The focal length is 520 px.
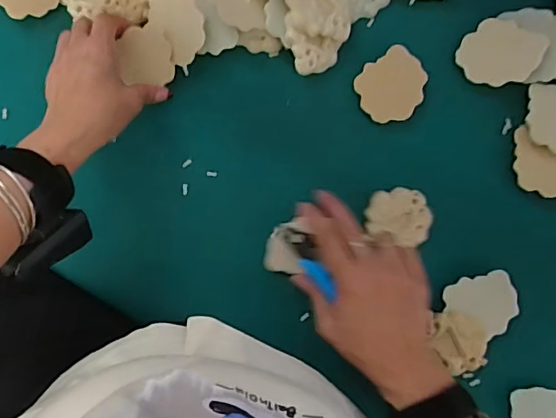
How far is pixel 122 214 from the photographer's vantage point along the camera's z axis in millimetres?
466

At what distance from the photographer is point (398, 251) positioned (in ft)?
1.494

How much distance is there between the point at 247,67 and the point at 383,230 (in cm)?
18.9

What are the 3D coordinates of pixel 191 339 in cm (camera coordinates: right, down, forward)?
(-6.4, 9.5, 38.0)

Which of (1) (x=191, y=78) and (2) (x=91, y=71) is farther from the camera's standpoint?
(1) (x=191, y=78)

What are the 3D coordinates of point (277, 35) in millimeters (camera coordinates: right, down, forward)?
(-2, -151, 457)

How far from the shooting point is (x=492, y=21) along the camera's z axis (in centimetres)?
48.6

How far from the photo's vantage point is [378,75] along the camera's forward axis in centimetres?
48.2

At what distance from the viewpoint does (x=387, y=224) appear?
486 mm

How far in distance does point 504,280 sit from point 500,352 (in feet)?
0.213

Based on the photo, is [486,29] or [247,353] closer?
[247,353]

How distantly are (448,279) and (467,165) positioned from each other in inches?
4.03

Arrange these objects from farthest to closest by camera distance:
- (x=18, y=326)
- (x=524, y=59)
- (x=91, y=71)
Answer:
(x=524, y=59) > (x=18, y=326) > (x=91, y=71)

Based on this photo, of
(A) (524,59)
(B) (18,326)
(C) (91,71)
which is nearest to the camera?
(C) (91,71)

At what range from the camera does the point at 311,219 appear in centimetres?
46.0

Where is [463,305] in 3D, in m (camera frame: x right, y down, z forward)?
(0.158, 0.084, 0.486)

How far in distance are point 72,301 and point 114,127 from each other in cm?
16.9

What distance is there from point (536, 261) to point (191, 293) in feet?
1.001

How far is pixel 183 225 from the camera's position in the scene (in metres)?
0.473

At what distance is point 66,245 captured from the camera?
0.391 metres

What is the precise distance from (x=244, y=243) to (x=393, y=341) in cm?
15.3

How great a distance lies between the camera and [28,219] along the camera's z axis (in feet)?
1.089
